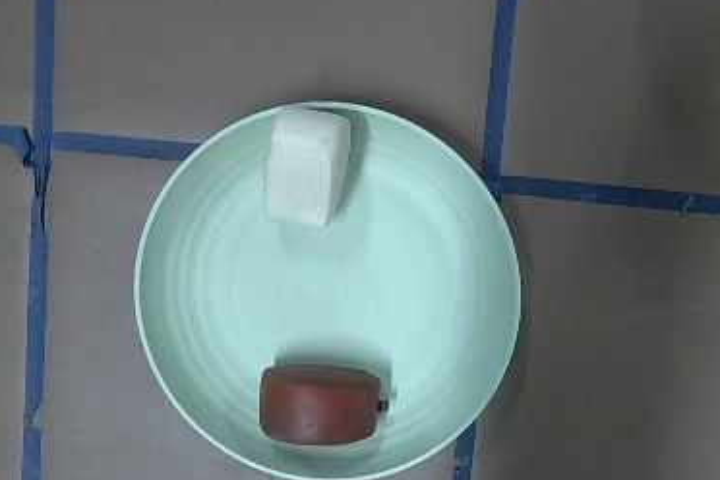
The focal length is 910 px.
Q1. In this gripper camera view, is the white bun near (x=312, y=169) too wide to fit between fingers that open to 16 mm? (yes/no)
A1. yes

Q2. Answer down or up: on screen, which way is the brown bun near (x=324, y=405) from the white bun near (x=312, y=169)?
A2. down

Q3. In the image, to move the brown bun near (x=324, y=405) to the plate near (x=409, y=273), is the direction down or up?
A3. up

